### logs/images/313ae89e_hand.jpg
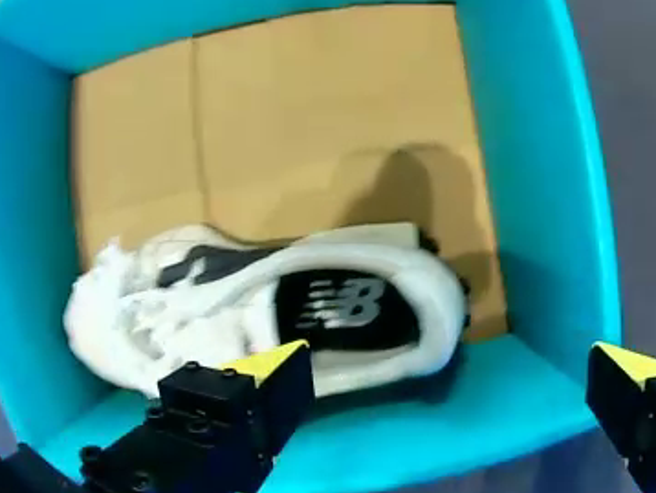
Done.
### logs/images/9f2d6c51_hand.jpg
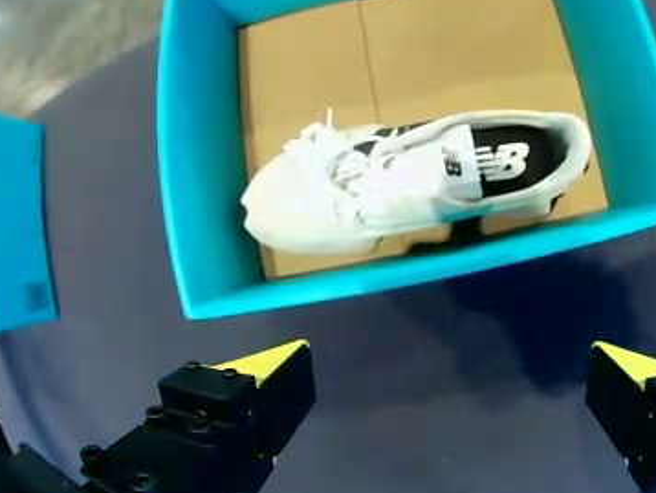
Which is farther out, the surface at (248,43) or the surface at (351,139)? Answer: The surface at (248,43)
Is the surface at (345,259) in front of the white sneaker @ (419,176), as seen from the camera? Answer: No
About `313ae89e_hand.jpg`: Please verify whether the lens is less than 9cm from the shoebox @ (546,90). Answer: No
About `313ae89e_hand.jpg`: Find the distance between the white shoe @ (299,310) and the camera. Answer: 23.1cm
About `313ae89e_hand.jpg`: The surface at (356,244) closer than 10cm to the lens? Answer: No
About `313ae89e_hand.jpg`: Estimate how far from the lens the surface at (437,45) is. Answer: 25.3cm
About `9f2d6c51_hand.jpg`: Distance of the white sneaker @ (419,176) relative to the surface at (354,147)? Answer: 5.9cm
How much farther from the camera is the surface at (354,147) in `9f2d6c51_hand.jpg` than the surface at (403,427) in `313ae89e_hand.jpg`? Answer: 9.9cm
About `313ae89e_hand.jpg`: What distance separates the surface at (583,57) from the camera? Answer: 24.7cm
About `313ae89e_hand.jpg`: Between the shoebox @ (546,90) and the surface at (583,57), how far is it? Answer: 17.6cm
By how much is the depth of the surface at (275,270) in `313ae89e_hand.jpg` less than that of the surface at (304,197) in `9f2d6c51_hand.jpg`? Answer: 11.3cm
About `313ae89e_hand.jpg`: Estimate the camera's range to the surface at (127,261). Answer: 22.2cm
